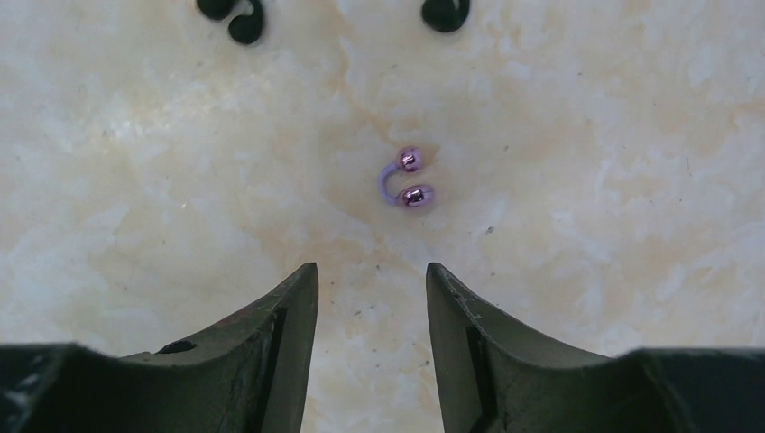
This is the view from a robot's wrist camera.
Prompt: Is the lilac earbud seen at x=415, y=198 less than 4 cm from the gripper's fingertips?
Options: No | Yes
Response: No

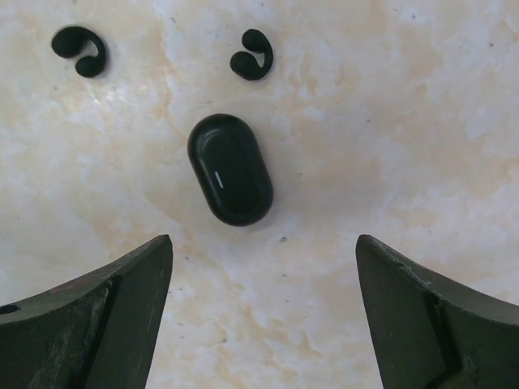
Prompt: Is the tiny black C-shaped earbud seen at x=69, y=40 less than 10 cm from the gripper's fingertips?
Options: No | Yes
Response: No

